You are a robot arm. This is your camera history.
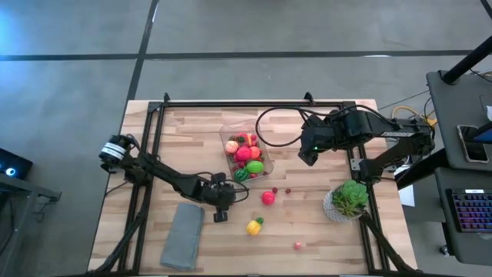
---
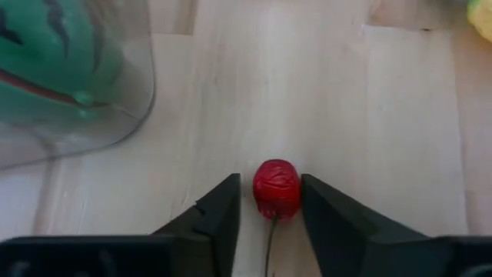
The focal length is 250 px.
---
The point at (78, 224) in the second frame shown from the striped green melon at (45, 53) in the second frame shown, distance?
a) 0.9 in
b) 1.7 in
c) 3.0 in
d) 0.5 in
c
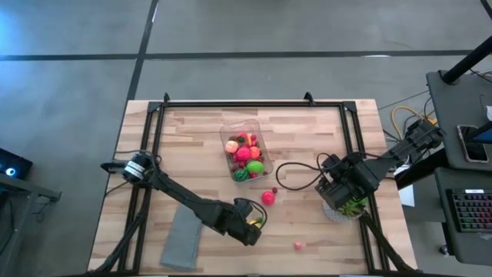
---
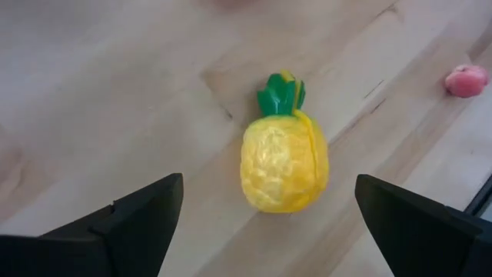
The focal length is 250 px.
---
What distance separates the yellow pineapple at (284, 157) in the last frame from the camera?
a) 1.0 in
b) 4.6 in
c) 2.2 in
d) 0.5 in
b
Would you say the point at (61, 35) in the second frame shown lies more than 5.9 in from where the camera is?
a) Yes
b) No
b
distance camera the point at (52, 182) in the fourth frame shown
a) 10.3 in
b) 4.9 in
b
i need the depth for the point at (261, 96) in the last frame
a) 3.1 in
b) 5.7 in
b
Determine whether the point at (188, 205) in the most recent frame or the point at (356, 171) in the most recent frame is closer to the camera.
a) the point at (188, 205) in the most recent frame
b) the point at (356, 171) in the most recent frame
a
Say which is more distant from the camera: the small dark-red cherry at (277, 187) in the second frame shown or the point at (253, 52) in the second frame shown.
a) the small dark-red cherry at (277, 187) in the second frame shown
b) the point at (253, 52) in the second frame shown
b
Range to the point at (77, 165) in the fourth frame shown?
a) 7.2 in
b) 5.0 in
b
